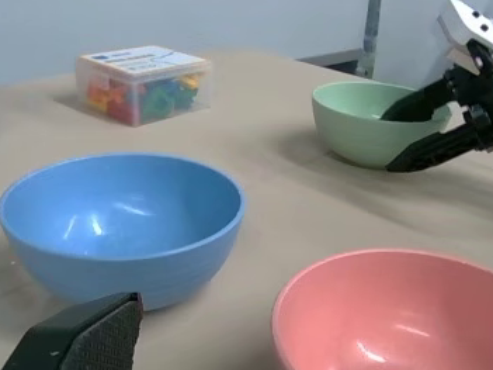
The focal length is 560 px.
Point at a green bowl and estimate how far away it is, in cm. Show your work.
Position in the image: (382, 142)
Edges: (316, 125), (445, 125)
Span in the image = 445 - 316 = 129 px
Physical span ≈ 11.3 cm
Depth = focal length * physical span / span in the image = 560 * 11.3 / 129 = 49.1 cm
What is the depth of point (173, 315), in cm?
30.7
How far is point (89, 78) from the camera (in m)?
0.60
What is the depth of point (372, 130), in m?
0.47
